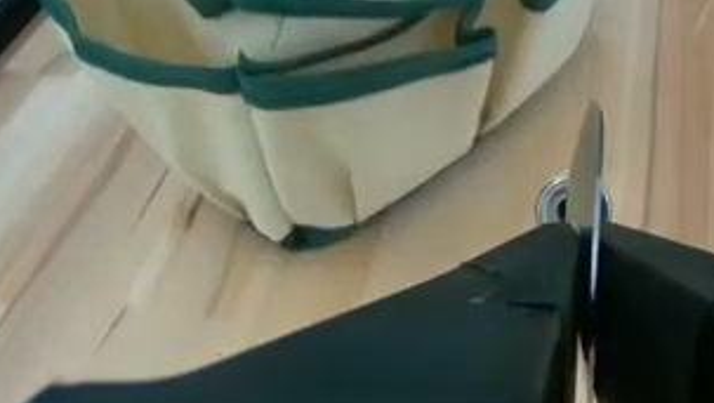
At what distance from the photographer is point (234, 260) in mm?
303

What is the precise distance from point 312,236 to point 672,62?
0.169m

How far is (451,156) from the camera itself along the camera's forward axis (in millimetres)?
280

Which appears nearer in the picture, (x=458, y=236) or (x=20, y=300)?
(x=458, y=236)

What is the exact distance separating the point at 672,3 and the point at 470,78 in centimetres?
16.5

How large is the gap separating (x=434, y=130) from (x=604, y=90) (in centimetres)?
10.3

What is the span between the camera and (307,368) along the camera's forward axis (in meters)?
0.055

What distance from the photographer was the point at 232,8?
19.5 centimetres

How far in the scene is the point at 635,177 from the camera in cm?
28.0

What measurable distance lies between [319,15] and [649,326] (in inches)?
5.21

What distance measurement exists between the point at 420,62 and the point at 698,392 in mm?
160

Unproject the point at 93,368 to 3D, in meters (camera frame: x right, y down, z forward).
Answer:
(-0.087, 0.056, 0.289)

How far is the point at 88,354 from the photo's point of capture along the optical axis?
293 mm

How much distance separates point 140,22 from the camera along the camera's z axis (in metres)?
0.235

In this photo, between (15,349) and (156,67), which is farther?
(15,349)

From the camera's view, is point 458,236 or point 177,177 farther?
point 177,177

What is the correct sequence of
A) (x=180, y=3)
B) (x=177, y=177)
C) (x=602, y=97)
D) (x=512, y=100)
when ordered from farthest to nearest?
(x=177, y=177) → (x=602, y=97) → (x=512, y=100) → (x=180, y=3)

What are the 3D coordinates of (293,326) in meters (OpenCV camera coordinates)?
(-0.020, 0.043, 0.279)

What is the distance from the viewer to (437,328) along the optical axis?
2.41 inches

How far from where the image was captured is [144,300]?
30.1 centimetres

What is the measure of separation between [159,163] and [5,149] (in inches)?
2.97

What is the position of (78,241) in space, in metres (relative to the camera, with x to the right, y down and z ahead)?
(-0.106, 0.014, 0.327)

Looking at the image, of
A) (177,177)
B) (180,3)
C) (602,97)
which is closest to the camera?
(180,3)
